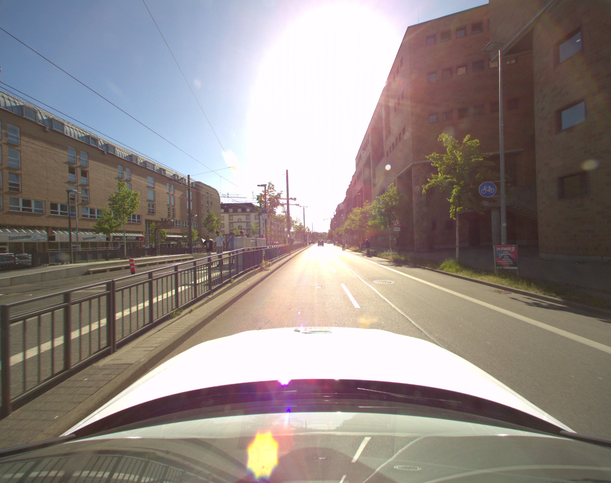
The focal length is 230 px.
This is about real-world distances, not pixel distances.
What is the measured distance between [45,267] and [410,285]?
63.8ft

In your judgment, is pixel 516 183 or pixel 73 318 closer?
pixel 73 318

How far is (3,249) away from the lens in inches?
1021

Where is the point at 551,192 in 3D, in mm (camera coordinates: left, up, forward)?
(-12571, 2468, 11916)

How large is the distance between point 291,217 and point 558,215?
75.6ft

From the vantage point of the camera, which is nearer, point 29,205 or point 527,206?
point 527,206

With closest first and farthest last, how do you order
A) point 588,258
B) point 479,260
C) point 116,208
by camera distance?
point 588,258 < point 479,260 < point 116,208

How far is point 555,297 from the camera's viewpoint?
19.2 feet

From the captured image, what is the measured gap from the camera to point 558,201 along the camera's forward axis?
11589mm

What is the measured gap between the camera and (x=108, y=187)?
38.4 meters

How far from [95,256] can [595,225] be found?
28.6 meters

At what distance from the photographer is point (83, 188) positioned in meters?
34.4

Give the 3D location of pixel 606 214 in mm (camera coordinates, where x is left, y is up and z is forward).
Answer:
(-12931, 1108, 9978)

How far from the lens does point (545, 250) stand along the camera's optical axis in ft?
40.9

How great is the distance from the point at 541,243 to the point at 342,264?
11233 mm

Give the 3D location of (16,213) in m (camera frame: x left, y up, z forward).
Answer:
(34.29, 3.07, 26.70)

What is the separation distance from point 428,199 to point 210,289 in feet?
86.5

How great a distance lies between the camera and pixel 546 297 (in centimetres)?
588

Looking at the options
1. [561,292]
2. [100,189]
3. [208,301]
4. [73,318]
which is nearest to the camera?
[73,318]

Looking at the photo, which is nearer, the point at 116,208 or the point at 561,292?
the point at 561,292

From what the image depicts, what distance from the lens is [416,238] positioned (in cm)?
2204

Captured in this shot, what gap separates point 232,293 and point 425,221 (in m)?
20.3

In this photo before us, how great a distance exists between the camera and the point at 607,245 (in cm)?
997
